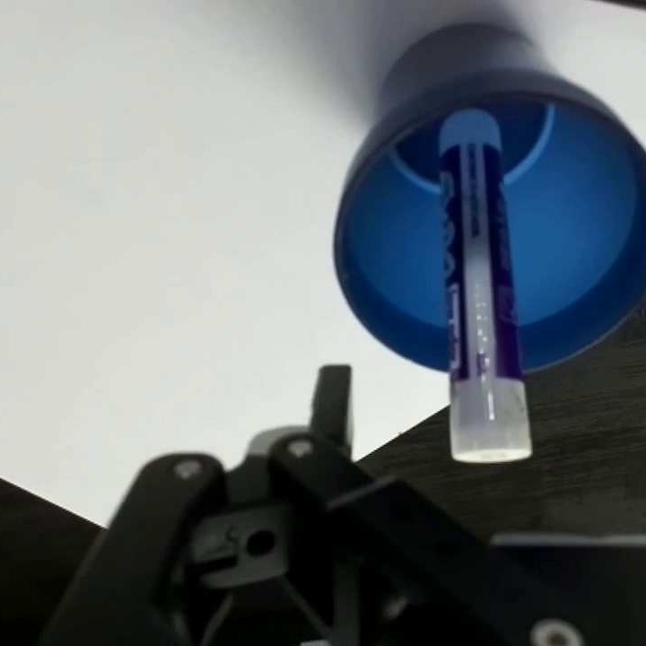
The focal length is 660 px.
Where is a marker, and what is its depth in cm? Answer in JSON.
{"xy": [486, 387], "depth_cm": 15.2}
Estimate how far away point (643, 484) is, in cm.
138.7
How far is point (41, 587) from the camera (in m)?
1.622
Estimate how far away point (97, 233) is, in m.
0.247
